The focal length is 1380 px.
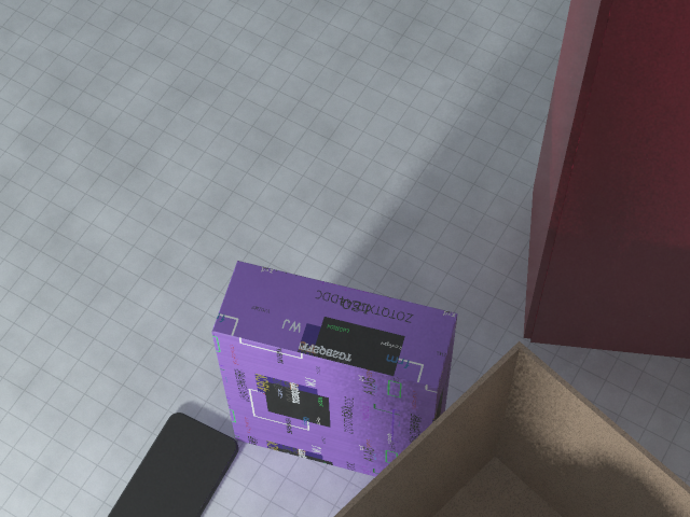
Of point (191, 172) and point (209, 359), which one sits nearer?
point (209, 359)

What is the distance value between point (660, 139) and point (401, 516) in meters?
0.352

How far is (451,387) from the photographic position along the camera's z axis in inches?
48.00

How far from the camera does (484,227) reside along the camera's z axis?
1.297 m

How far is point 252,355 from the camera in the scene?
1026 mm

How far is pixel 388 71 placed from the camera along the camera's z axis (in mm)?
1387

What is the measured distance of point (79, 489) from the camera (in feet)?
3.863

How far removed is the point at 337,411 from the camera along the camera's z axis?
1075mm

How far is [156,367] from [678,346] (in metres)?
0.461

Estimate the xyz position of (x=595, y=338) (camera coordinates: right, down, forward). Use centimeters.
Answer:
(22.0, 7.1, 121.8)

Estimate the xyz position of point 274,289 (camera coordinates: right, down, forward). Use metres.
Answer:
(-0.053, 0.023, 1.024)

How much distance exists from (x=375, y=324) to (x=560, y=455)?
188mm

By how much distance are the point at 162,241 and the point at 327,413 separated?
298 millimetres

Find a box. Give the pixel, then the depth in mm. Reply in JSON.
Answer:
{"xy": [330, 367], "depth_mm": 1005}

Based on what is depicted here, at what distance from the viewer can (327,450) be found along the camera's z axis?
1157 millimetres

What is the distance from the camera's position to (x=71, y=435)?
3.942ft
